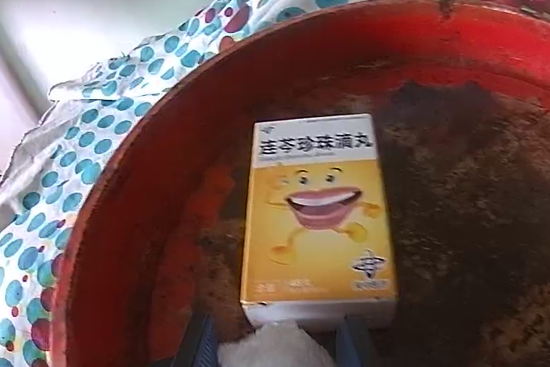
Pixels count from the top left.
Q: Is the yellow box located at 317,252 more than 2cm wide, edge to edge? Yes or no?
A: Yes.
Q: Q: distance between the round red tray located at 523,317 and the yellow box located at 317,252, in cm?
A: 8.9
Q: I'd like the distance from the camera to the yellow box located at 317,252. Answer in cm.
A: 14.2
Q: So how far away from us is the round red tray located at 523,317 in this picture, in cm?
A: 14.4
